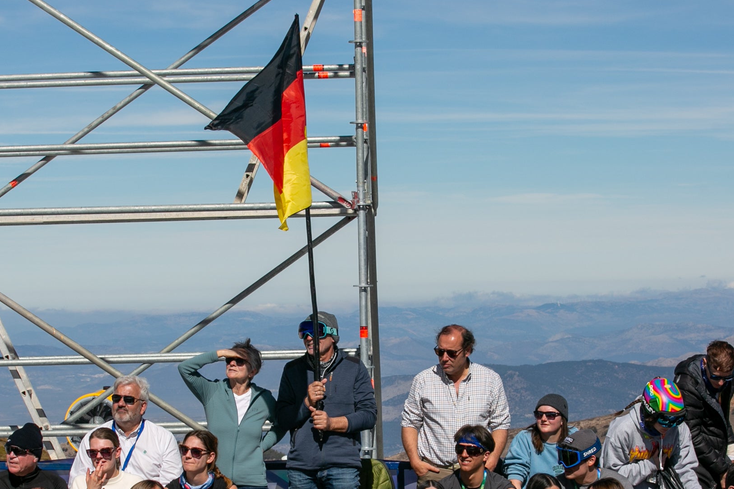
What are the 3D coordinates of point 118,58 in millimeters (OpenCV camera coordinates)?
(-2113, -1574, 9859)

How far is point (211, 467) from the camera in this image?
7547mm

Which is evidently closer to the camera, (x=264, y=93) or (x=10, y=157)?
(x=264, y=93)

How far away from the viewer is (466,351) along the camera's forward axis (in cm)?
831

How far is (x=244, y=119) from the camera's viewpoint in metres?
8.09

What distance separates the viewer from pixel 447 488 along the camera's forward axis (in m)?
7.26

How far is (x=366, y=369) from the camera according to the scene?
842cm

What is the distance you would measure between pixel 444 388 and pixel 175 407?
243 cm

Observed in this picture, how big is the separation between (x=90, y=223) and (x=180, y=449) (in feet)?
8.83

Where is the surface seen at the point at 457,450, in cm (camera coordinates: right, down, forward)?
(59, 133, 734)

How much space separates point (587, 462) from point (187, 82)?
5.04m

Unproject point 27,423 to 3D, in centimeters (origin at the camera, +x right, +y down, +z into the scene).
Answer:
(-251, 132, 835)

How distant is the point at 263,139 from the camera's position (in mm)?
8099

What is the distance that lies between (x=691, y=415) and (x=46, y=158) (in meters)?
6.04

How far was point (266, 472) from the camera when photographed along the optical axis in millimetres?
8742

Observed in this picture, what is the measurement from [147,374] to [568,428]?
14.9 ft

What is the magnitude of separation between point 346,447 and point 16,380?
160 inches

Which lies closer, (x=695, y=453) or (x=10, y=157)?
(x=695, y=453)

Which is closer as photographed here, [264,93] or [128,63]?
[264,93]

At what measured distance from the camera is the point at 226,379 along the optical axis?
829 cm

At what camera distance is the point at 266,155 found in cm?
813
